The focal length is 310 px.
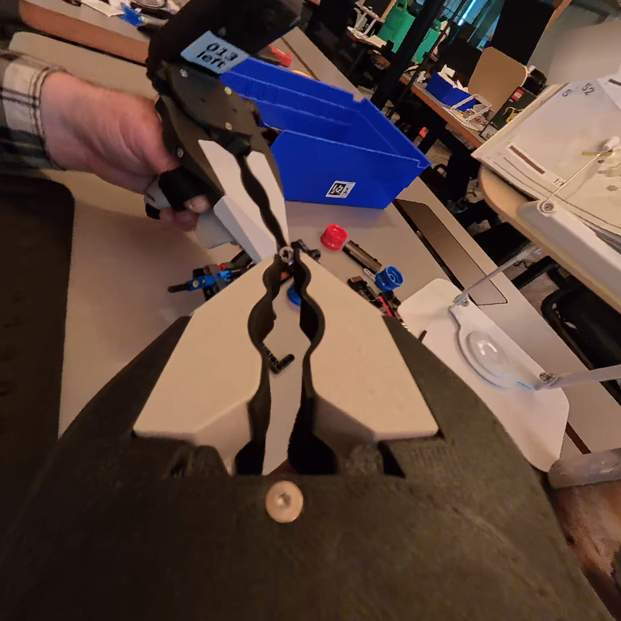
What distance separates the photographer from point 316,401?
0.239ft

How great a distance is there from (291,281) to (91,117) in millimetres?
224

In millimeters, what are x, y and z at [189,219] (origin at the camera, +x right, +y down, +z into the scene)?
(-105, -78, 251)

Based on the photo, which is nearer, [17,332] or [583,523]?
[17,332]

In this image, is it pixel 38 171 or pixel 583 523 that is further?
pixel 583 523

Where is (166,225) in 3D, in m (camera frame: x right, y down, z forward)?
(-0.154, -0.091, 0.309)

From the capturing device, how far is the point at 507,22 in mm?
1527

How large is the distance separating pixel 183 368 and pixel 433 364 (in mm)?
63

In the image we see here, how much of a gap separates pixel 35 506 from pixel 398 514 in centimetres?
6.0

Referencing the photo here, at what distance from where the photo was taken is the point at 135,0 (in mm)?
509

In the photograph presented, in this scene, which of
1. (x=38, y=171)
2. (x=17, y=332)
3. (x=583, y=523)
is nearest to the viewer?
(x=17, y=332)

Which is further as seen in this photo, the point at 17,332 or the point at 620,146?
the point at 620,146

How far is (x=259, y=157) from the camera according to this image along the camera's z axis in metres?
0.23

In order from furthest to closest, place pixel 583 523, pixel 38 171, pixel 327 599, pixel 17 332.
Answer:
1. pixel 583 523
2. pixel 38 171
3. pixel 17 332
4. pixel 327 599

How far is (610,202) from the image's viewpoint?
0.28m

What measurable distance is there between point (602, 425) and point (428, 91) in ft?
7.36

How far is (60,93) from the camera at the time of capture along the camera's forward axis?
0.20 m

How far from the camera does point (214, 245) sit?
0.22 m

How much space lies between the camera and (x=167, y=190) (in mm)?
197

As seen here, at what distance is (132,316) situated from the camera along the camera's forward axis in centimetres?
24.1

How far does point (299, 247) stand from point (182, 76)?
214 mm

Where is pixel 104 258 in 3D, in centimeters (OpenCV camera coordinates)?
(-18.4, -4.7, 25.7)

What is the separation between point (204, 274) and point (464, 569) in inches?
8.38
